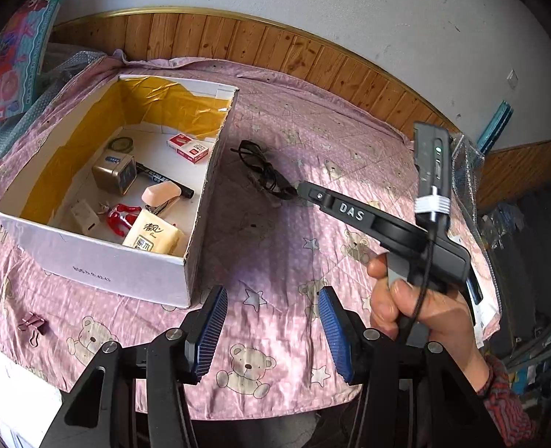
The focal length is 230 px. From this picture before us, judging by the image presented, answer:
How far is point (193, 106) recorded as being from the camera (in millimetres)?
328

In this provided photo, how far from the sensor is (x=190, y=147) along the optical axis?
345 millimetres

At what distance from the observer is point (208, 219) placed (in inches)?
11.37

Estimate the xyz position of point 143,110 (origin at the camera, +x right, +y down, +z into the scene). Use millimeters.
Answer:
(-237, -207, 319)

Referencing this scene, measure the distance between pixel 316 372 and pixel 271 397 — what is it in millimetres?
63

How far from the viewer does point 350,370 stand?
0.06 meters

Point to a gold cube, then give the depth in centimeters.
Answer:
(114,171), 23.5 centimeters

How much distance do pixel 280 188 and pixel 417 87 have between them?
0.77m

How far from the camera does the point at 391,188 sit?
51.9cm

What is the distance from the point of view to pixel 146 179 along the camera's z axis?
29.8cm

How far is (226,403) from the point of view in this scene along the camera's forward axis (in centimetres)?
18.0

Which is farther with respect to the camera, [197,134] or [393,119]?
[393,119]

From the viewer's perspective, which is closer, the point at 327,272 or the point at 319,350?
the point at 319,350

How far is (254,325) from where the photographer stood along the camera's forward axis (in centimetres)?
23.6

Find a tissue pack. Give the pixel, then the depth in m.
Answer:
[153, 237], 0.215 m

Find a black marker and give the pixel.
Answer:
(166, 178)

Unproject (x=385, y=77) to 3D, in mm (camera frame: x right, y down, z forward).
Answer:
(395, -527, 613)

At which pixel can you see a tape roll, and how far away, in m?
(121, 144), 0.310 m

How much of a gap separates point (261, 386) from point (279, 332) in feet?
0.22

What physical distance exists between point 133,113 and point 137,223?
0.832 feet

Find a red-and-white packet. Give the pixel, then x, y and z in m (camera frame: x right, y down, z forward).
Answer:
(188, 149), at (-0.145, -0.126, 0.342)

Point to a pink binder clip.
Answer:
[33, 327]

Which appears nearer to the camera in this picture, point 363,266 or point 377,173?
point 363,266
